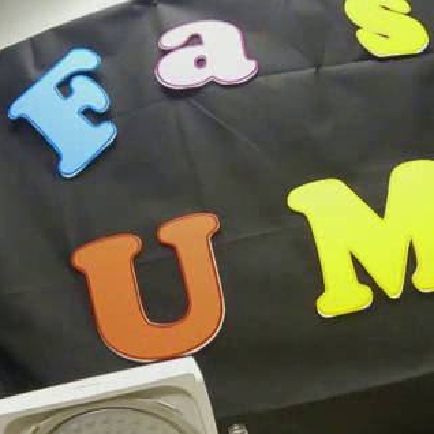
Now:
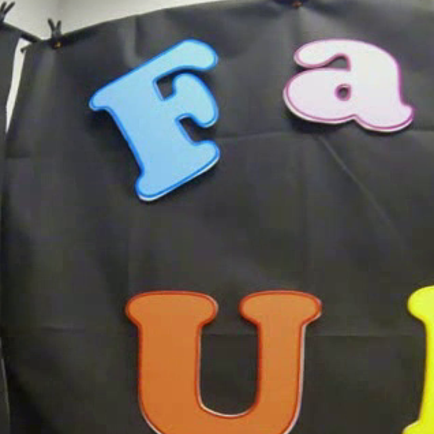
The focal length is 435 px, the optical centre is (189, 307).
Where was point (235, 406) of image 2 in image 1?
[174, 315]
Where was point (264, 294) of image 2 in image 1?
[172, 221]
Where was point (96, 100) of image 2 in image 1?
[12, 111]
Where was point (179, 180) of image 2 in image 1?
[90, 156]
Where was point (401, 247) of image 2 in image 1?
[270, 163]
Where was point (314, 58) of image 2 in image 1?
[174, 41]
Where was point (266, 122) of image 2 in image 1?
[147, 97]
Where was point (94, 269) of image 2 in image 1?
[41, 239]
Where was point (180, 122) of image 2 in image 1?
[82, 113]
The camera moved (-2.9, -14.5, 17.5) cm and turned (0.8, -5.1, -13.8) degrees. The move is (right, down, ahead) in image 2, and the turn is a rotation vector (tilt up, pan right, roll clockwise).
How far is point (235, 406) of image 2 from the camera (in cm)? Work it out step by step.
Match in image 1: (174, 315)
Lens distortion: too large to triangulate
Depth ≈ 66.6 cm
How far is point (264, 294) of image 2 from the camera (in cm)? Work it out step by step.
Match in image 1: (172, 221)
Lens distortion: too large to triangulate
Depth ≈ 66.2 cm
